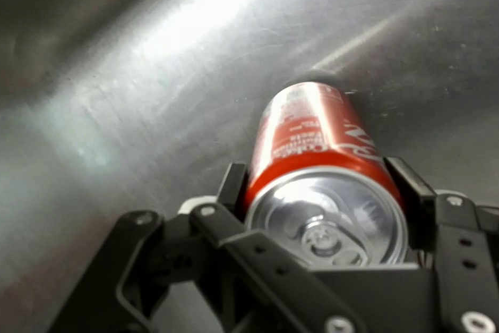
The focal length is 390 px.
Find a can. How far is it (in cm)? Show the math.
Pixel: (322, 203)
Endpoints: (249, 176), (387, 172)
Apparent size = sqrt((387 - 249)**2 + (176 - 172)**2) = 138 px
Actual size ~ 4.9 cm
Depth = focal length * actual size / apparent size = 390 * 4.9 / 138 = 13.8 cm
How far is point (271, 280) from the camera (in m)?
0.08
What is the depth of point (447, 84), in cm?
20.1
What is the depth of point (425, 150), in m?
0.22
